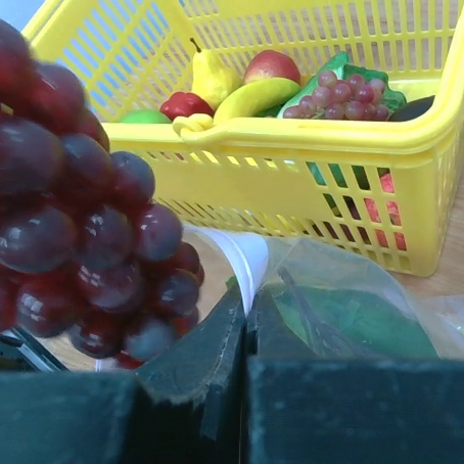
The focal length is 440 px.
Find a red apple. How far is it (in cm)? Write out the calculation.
Location: (270, 65)
Endpoints: (247, 67), (296, 66)
Apparent size = √((296 - 247)² + (67 - 66)²) = 49 px
Physical size ≈ 6.2 cm
Depth = focal length · physical size / apparent size = 440 · 6.2 / 49 = 55.7 cm
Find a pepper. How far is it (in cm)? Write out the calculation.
Location: (180, 99)
Endpoints: (159, 108), (206, 102)
Apparent size = √((206 - 159)² + (108 - 102)²) = 47 px
Physical size ≈ 6.0 cm
Depth = focal length · physical size / apparent size = 440 · 6.0 / 47 = 56.2 cm
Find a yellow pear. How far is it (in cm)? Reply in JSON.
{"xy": [216, 82], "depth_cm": 59.3}
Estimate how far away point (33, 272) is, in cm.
11.2
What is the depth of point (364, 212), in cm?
30.9
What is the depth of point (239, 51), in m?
0.59
